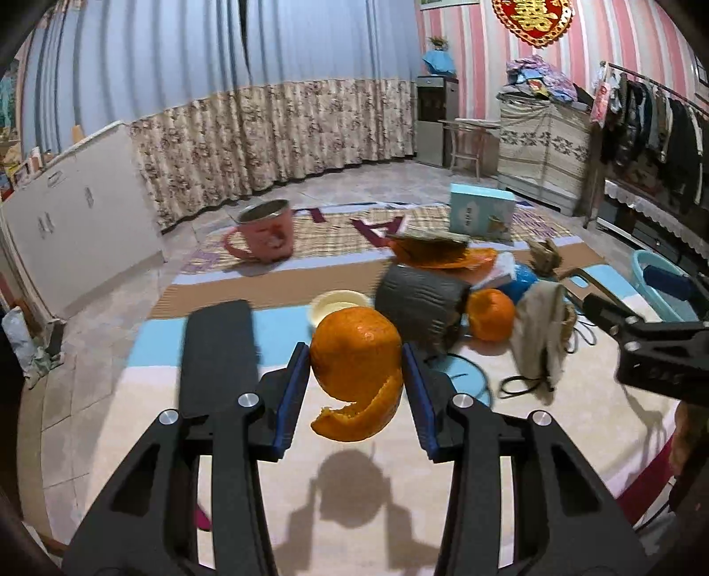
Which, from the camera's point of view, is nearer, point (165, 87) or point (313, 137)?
point (165, 87)

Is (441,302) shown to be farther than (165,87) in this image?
No

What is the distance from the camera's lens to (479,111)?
224.6cm

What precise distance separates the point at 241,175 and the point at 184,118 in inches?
28.70

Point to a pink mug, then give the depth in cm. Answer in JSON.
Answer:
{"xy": [266, 235], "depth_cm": 34.3}

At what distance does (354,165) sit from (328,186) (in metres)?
0.778

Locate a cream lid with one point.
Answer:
(339,305)

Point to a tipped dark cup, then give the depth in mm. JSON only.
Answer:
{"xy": [419, 306], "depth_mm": 211}

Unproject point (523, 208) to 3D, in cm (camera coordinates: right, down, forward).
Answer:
(37.5, -16.2, 50.6)

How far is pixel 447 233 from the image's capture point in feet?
1.171

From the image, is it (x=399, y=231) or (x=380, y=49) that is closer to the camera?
(x=399, y=231)

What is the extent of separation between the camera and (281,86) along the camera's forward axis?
184.7cm

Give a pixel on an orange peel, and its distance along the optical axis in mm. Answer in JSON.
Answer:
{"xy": [357, 375], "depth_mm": 105}

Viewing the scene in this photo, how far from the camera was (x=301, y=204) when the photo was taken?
1.946 meters

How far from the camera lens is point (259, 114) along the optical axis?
73.11 inches

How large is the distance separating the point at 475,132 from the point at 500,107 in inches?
23.13

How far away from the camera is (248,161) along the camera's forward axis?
2.031 meters

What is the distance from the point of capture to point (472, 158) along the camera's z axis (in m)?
2.320

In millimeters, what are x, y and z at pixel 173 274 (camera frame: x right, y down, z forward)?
(-1010, -42, 1292)

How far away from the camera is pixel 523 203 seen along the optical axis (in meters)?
0.531

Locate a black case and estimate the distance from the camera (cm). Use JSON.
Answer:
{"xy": [220, 355], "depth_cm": 22.4}

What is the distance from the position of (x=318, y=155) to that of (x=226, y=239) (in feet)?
7.772
